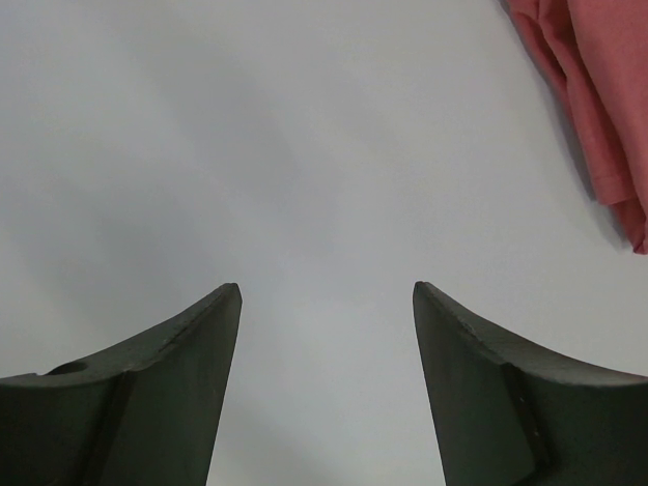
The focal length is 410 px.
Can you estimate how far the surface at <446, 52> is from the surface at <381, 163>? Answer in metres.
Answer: About 0.082 meters, straight-line.
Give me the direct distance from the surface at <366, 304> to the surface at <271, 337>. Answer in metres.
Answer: About 0.072 meters, straight-line.
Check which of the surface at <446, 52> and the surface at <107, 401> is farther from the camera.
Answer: The surface at <446, 52> sits farther back.
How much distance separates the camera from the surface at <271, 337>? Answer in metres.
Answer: 0.292 meters.
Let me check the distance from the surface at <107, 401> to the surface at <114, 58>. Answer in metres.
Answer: About 0.257 meters.
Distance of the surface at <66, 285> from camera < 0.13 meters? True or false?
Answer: false
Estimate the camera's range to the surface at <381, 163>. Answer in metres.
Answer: Around 0.273 meters.
